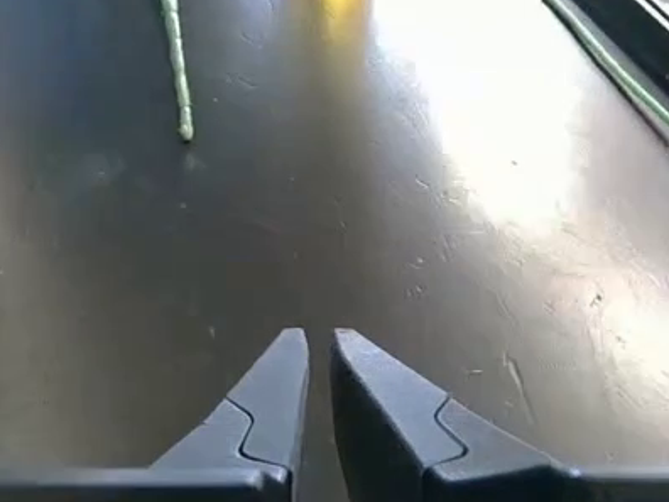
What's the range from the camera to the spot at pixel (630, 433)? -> Approximately 8.5 inches.
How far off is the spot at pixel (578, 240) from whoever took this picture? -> Approximately 10.4 inches.
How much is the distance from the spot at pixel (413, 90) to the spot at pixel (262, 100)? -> Approximately 3.2 inches.
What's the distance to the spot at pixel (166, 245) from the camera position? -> Approximately 8.0 inches.
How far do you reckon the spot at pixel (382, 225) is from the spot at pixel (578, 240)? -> Approximately 3.7 inches.
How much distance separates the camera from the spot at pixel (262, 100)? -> Approximately 10.2 inches.
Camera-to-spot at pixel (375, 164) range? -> Approximately 10.0 inches.
